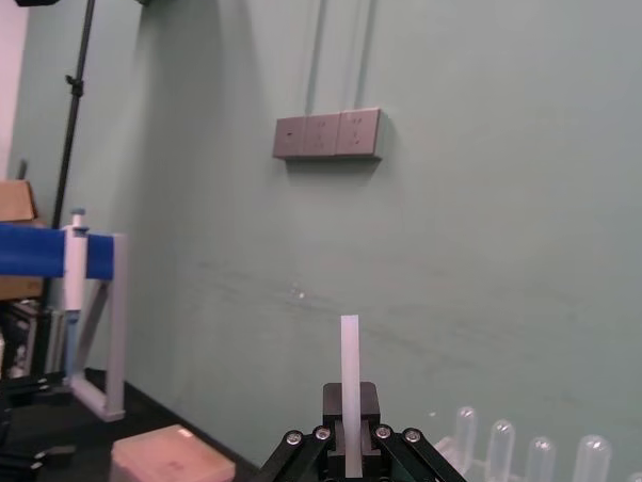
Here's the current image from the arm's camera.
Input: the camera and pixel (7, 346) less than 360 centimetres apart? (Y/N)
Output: Y
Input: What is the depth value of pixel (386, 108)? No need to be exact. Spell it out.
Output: eighty-one centimetres
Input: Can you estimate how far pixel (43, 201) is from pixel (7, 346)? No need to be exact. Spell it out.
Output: seventy-two centimetres
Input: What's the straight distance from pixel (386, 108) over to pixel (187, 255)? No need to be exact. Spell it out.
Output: sixty-seven centimetres
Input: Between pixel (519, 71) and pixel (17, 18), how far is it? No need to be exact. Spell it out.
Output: two hundred seventy centimetres
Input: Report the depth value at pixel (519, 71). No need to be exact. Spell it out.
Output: sixty-six centimetres
